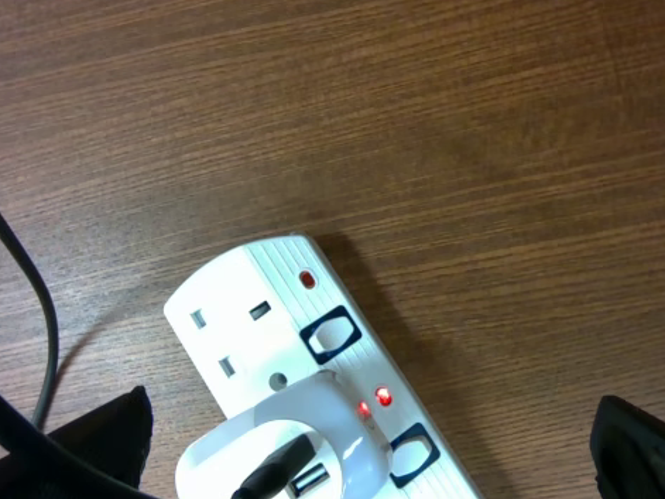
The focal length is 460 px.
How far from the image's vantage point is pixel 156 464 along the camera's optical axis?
215mm

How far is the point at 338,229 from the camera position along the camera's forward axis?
0.666ft

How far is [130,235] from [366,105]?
125 millimetres

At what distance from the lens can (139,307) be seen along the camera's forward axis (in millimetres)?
221

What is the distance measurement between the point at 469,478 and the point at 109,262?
185 millimetres

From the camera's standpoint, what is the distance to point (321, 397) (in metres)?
0.15

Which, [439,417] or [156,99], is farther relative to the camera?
[156,99]

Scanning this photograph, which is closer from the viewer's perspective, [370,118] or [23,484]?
[23,484]

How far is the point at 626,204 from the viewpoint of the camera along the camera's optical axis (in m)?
0.18

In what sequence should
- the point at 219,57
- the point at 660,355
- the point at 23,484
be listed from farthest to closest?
1. the point at 219,57
2. the point at 660,355
3. the point at 23,484

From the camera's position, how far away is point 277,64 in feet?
0.70

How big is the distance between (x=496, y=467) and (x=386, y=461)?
6.5 centimetres

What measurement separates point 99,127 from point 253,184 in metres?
0.08

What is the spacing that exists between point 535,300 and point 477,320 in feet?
0.08

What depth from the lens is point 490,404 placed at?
7.31 inches

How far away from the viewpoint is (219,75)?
0.22 metres

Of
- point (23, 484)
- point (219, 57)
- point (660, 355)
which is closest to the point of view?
point (23, 484)

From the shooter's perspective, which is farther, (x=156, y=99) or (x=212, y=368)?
(x=156, y=99)

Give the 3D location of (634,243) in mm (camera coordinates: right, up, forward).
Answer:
(125, 2, 177)

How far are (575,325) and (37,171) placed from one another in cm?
25.9

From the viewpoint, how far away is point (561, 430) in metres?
0.18

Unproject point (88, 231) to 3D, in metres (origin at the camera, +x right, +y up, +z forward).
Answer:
(-0.116, 0.009, 0.228)

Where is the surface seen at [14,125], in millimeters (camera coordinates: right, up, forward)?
(-156, 62, 239)
